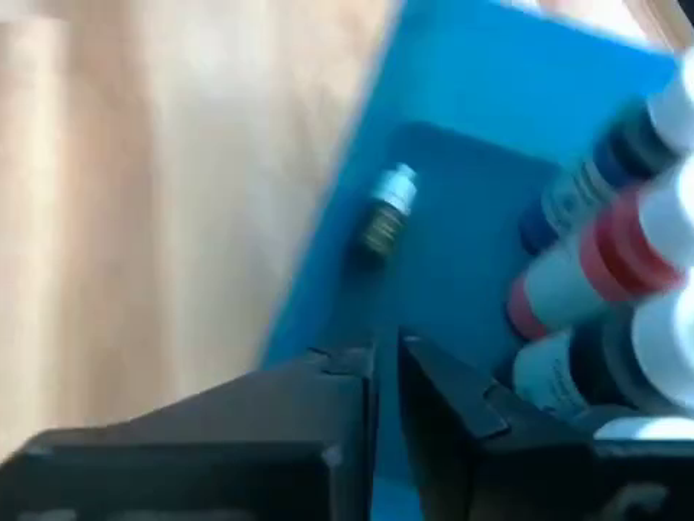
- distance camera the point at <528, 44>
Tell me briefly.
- Close to 18.7 cm.
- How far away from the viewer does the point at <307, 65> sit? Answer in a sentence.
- That's 24.2 cm.
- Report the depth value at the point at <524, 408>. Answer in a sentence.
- The depth is 6.8 cm.
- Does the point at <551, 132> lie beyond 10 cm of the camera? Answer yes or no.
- Yes
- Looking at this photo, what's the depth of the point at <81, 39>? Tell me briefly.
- Maybe 23.4 cm.
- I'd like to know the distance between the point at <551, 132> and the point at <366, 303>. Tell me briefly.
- About 11.9 cm, straight-line.
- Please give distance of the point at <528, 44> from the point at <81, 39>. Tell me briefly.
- Best guess: 21.2 cm.
